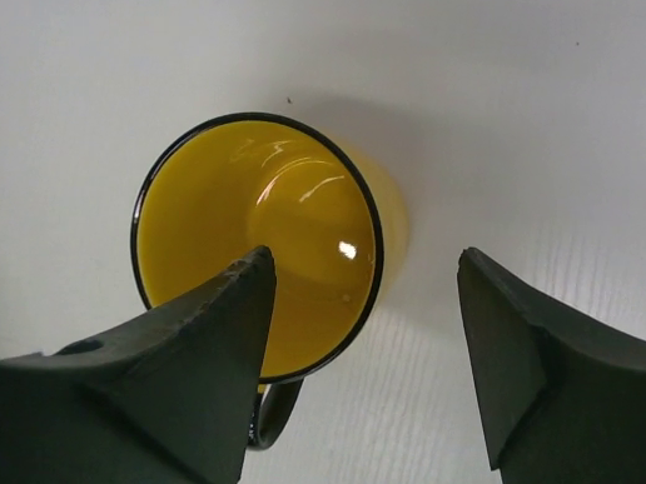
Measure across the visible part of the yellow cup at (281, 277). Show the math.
Physical span ≈ 8.7 cm
Edges: (148, 173), (355, 336)
Span in pixels = √((355 - 148)² + (336 - 173)²) = 263 px
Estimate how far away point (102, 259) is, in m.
0.266
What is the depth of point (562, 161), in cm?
21.6
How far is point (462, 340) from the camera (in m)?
0.226
